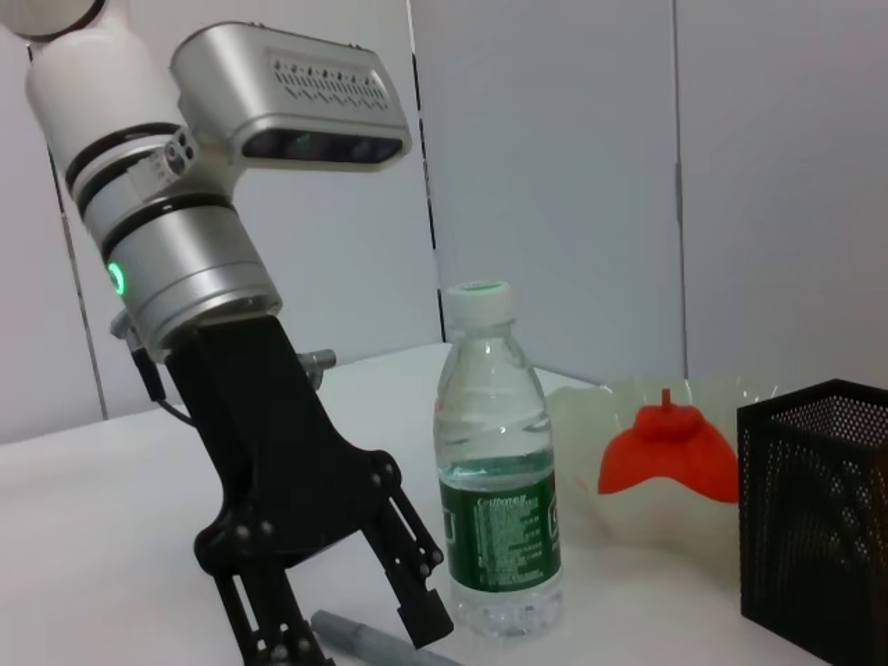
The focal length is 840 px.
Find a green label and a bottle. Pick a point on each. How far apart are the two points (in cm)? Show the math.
Green label: pixel (504, 548), depth ≈ 41.9 cm
Bottle: pixel (491, 419), depth ≈ 41.0 cm
Gap across the image ≈ 6.5 cm
Depth gap = 41.9 − 41.0 = 0.9 cm
Distance = √(gap across the image² + depth gap²) = √(6.5² + 0.9²) = 6.6 cm
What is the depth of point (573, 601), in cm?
46.3
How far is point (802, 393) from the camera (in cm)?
42.7
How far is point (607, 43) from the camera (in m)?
0.728
